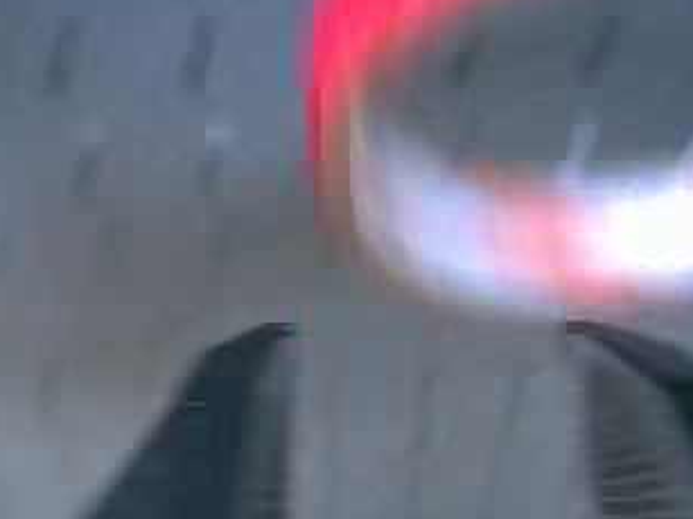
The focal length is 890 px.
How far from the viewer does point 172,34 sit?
15.1 centimetres

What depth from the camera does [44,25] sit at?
14.9cm

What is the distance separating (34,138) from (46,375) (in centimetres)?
6.4

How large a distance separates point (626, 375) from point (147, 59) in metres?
0.103

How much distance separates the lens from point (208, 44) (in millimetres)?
153

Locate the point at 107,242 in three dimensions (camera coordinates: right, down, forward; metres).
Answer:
(-0.049, -0.003, 0.180)

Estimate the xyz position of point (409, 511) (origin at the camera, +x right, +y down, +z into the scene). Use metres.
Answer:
(0.018, 0.070, 0.248)

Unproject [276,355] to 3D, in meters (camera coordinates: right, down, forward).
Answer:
(-0.007, 0.009, 0.087)

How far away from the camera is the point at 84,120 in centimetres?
16.2

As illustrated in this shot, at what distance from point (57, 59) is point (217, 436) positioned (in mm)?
102

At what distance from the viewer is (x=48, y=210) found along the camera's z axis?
0.571 ft

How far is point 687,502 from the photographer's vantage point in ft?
0.231

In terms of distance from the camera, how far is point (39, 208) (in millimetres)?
173

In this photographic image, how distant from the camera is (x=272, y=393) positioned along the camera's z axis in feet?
0.270

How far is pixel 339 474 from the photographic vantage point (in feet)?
0.786
